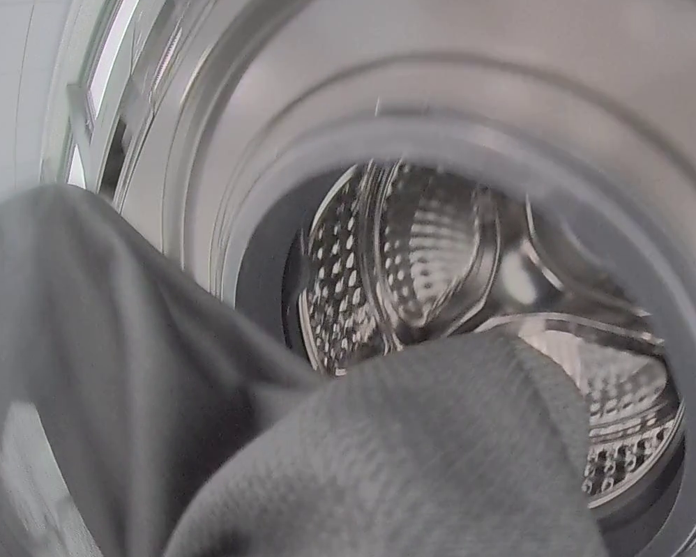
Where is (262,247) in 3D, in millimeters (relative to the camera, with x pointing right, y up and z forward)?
(-54, 20, 234)

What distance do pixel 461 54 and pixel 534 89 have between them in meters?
0.030

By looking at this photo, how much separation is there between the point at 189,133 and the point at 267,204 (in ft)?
0.310

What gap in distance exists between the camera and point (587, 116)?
0.307ft

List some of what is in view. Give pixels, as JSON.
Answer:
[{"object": "cloth", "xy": [399, 553]}, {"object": "drum", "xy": [430, 272]}]

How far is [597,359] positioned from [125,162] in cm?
55.0

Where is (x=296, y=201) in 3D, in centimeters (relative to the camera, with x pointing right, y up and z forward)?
(-3.0, 4.3, 20.6)

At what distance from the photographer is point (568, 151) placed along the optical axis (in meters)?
0.100

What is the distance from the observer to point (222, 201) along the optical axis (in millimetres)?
240

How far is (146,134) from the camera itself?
272 mm

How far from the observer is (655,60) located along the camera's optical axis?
0.238 feet

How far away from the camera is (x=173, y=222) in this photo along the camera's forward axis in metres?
0.288

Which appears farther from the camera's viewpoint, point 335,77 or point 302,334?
point 302,334

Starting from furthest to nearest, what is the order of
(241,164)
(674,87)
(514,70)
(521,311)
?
(521,311), (241,164), (514,70), (674,87)

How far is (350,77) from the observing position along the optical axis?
149 mm

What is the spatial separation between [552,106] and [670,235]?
58 millimetres

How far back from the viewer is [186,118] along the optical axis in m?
0.231

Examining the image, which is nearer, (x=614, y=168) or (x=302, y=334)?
(x=614, y=168)
